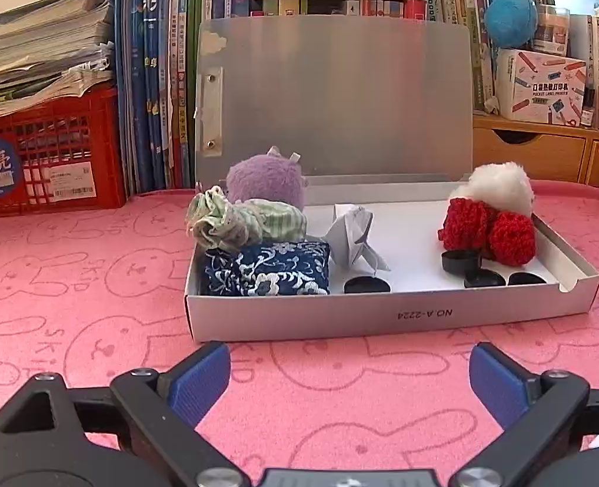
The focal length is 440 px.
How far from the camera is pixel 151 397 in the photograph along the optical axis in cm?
8.7

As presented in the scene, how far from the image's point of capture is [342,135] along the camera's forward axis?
0.480 metres

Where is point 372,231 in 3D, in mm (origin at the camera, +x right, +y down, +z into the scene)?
(67, -11, 405)

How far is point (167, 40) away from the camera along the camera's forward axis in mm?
437

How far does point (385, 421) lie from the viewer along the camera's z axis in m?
0.214

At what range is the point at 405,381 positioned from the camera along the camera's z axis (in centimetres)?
23.9

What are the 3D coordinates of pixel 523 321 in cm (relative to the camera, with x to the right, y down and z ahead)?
(15.9, 5.6, 28.2)

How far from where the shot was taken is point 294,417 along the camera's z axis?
0.219 meters

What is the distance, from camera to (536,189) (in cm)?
51.1

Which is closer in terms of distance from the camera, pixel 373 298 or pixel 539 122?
pixel 373 298

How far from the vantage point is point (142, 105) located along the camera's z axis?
1.521 ft

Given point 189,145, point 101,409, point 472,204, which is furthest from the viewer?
point 189,145

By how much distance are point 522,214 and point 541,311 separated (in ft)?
0.316

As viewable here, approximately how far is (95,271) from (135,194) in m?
0.169

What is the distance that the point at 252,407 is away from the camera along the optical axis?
22.5 centimetres

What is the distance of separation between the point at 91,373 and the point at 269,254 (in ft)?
0.470

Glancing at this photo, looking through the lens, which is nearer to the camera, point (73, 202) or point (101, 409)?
point (101, 409)

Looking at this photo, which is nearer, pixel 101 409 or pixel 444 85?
pixel 101 409

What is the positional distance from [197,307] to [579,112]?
1.799ft

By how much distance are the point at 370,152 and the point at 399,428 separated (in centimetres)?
33.9

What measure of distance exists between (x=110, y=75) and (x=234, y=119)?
0.496 feet

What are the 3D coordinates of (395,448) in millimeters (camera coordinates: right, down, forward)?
(45, 101, 197)

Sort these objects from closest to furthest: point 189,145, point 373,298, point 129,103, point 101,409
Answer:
point 101,409, point 373,298, point 129,103, point 189,145
